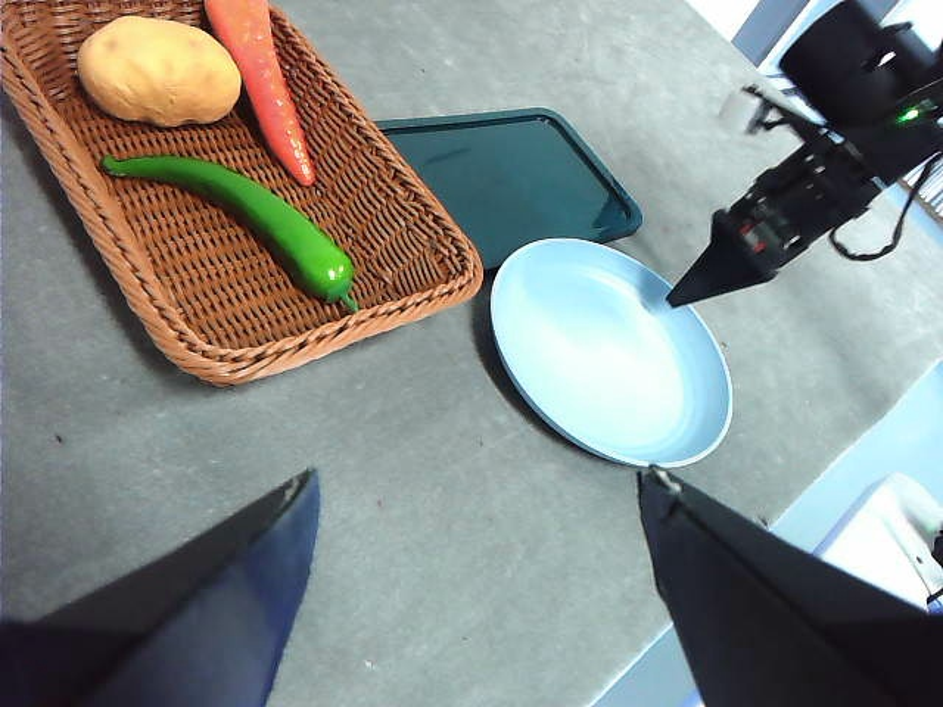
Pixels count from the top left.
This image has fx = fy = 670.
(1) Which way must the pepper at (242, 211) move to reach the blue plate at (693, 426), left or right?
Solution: Right.
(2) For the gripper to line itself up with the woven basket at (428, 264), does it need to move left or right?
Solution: Left.
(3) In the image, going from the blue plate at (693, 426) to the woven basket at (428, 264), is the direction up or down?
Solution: Up.
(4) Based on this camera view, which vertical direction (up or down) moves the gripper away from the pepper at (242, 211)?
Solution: Down.
